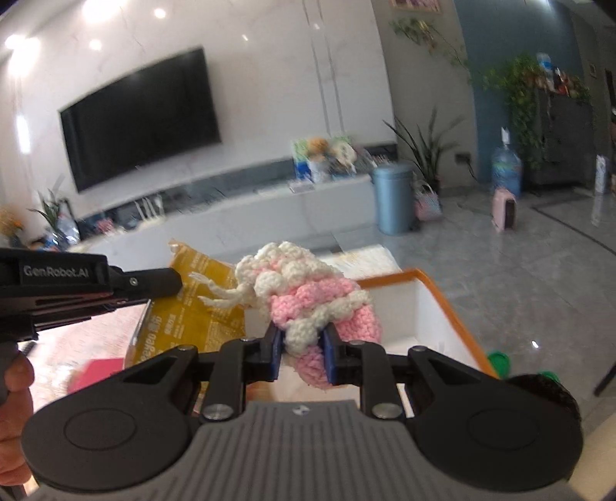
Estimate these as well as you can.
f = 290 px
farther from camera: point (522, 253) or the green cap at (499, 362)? point (522, 253)
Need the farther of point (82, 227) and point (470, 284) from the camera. point (82, 227)
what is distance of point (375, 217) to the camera 1.77 m
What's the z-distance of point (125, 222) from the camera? 1.82 m
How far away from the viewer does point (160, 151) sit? 1.56 m
